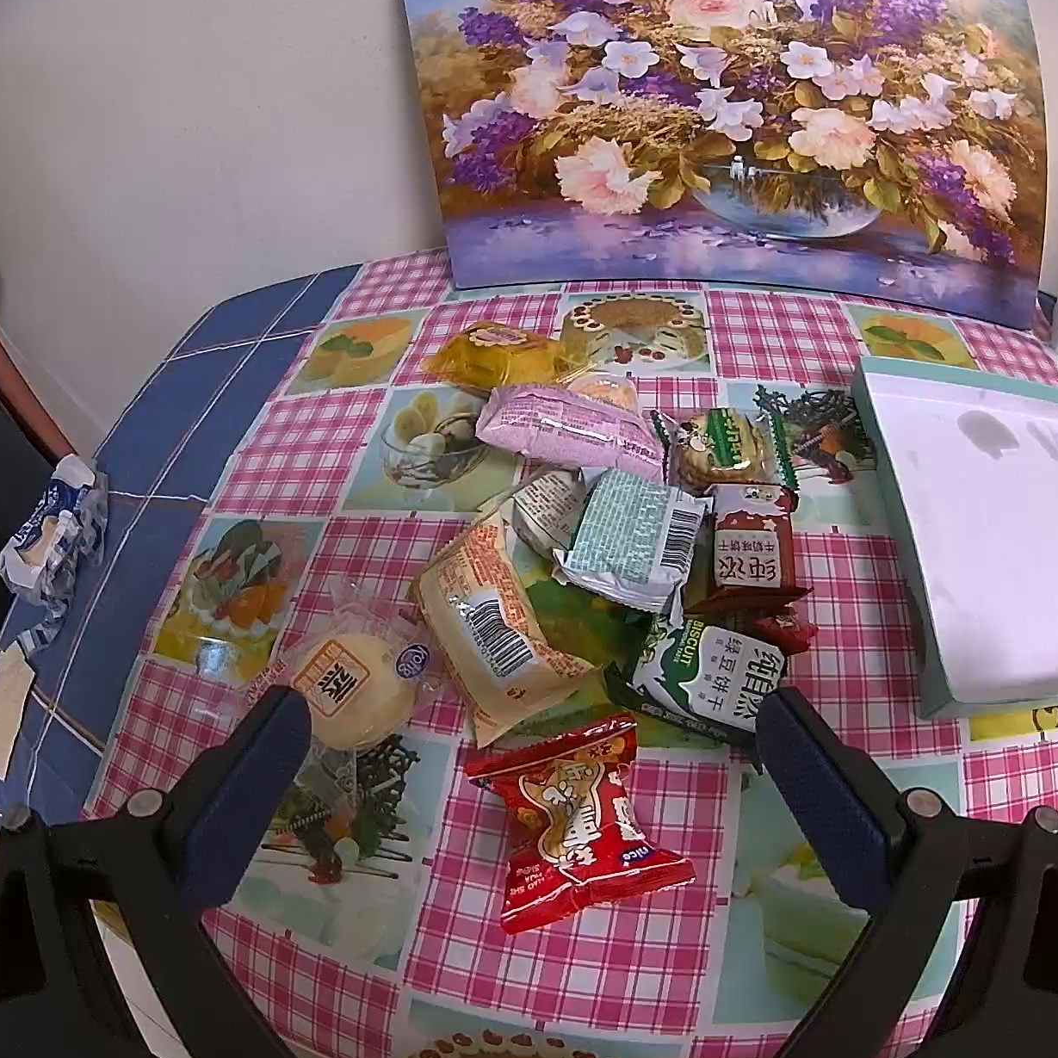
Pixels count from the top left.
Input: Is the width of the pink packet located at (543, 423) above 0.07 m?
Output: No
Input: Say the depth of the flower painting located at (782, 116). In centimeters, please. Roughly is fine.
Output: Somewhere near 29 cm.
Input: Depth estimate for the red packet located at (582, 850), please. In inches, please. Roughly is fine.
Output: Maybe 6 in.
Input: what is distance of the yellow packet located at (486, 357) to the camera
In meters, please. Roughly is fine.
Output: Estimated at 0.33 m.
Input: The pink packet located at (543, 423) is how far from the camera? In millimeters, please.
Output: About 264 mm from the camera.
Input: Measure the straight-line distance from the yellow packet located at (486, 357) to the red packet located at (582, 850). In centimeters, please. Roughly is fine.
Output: I get 29 cm.
